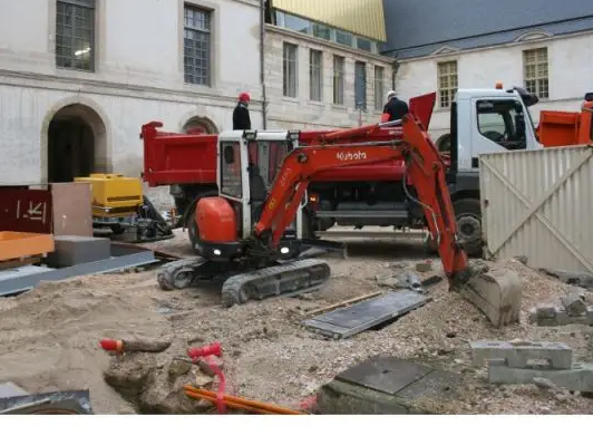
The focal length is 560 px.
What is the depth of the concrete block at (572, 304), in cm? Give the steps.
Edges: (562, 304), (586, 304)
Actual span ≈ 23.9 cm
Apparent span = 586 - 562 = 24 px
Distance = focal length × actual span / apparent span = 560 × 23.9 / 24 = 557.7 cm
